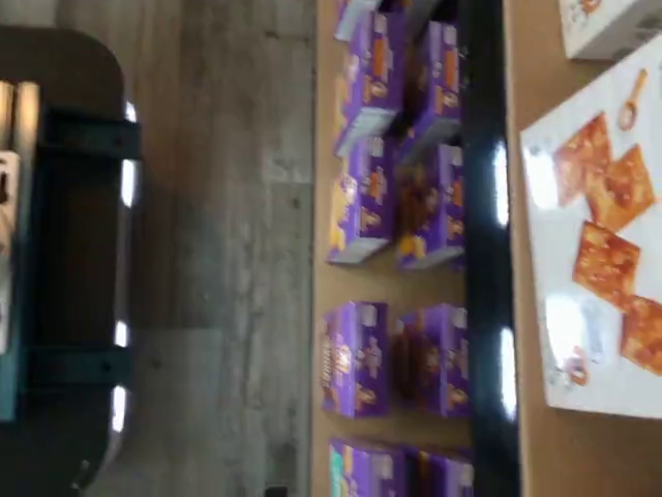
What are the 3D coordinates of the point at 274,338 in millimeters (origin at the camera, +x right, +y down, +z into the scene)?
(-105, 125, 1000)

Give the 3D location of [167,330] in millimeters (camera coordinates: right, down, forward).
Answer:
(-268, 110, 969)

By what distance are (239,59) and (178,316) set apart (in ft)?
1.484

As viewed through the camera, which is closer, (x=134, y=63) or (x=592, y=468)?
(x=592, y=468)

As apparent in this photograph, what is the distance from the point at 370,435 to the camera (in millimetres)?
931

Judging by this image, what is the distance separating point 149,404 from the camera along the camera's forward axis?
0.944 metres

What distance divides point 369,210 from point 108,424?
1.262 feet

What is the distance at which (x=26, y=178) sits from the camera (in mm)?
589

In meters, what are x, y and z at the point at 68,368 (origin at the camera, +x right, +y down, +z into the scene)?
(-0.258, 0.103, 0.599)

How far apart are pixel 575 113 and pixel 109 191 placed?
52.5 cm

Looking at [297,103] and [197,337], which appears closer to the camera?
[197,337]

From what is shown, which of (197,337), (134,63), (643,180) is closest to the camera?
(643,180)

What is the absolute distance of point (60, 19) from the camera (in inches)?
40.70

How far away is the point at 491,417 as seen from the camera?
13.29 inches

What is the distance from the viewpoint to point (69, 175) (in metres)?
0.662

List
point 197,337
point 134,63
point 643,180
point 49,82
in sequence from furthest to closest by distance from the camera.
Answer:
point 134,63 → point 197,337 → point 49,82 → point 643,180

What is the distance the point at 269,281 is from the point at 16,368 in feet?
1.619

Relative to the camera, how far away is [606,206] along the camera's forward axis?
0.255 metres

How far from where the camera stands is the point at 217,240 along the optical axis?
101.1 centimetres

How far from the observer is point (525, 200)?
0.321 metres

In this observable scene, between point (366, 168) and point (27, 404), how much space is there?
0.462 metres

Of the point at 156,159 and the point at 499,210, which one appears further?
the point at 156,159

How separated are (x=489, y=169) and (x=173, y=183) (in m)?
0.755
